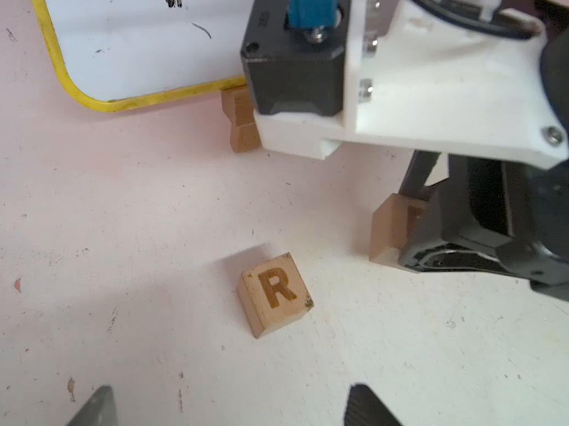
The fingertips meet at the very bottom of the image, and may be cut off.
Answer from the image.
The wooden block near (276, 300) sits 189 mm from the camera.
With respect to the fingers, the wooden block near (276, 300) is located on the right.
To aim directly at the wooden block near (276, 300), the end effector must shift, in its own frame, down.
